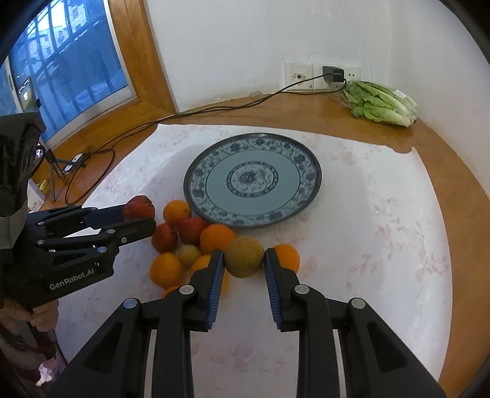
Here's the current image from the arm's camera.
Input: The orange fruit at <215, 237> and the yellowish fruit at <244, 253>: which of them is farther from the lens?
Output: the orange fruit
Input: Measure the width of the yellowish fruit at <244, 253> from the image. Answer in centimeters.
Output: 2.3 cm
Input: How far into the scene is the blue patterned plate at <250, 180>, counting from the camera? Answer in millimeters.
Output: 239 mm
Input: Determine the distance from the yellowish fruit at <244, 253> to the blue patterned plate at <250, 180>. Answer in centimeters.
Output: 14.4 cm
